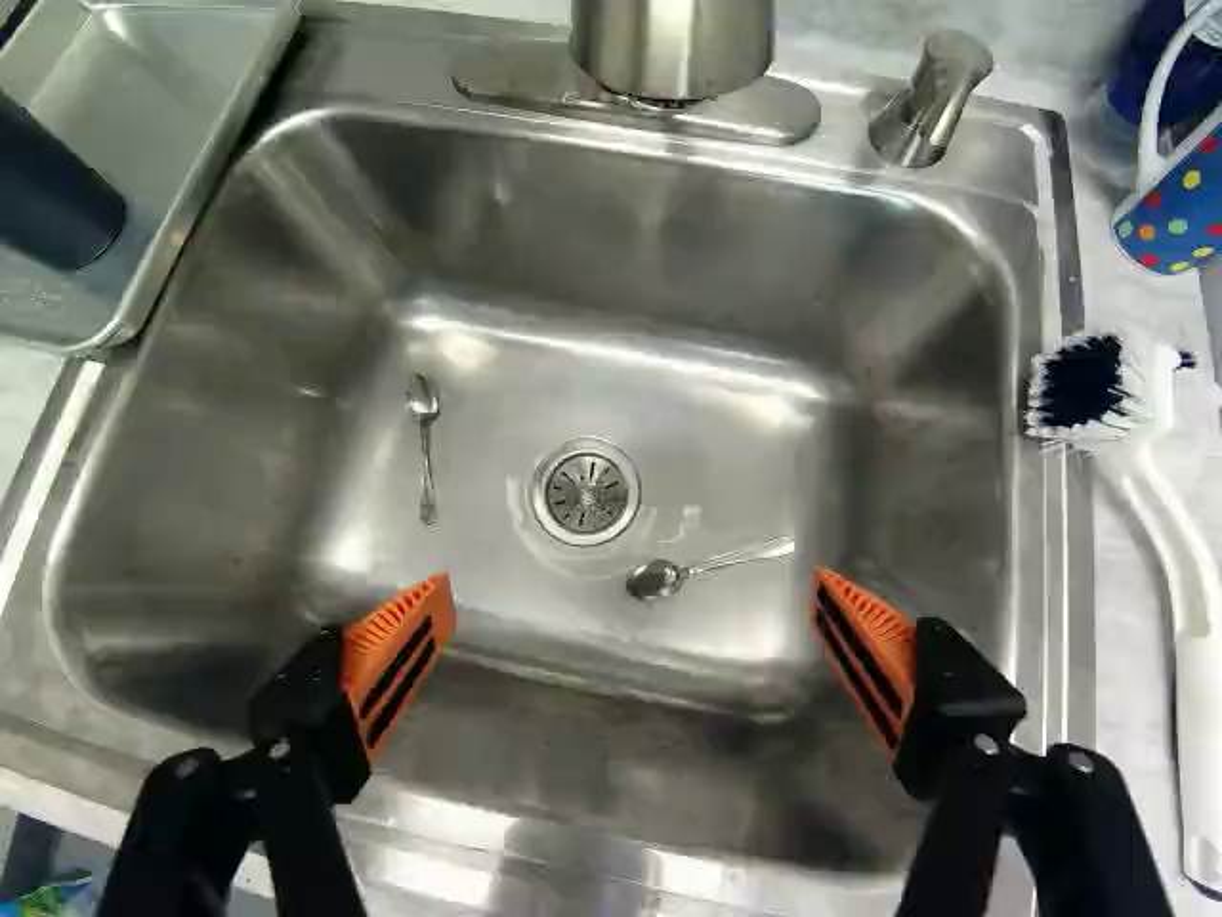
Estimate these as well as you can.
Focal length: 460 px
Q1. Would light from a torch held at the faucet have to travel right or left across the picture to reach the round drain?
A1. left

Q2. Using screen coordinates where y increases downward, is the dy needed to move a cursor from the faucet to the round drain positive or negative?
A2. positive

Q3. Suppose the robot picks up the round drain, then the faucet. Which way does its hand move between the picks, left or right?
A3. right

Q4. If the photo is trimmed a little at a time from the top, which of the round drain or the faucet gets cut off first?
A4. the faucet

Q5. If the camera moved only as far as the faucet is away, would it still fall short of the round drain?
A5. yes

